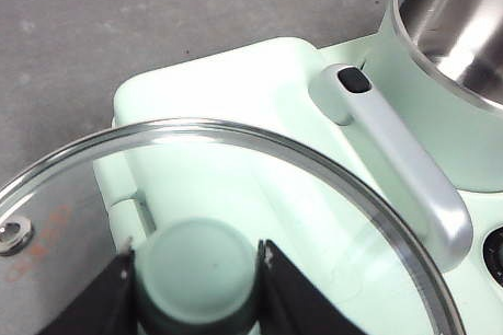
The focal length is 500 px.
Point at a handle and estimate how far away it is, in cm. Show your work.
Location: (410, 178)
Endpoints: (327, 68), (466, 254)
Span in pixels = sqrt((466 - 327)**2 + (254 - 68)**2) = 232 px
True span ~ 13.6 cm
Depth = focal length * true span / span in pixels = 500 * 13.6 / 232 = 29.3 cm
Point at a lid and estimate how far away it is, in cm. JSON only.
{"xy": [144, 185], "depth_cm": 18.6}
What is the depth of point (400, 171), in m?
0.282
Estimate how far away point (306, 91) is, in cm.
35.7
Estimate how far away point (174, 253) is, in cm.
10.7
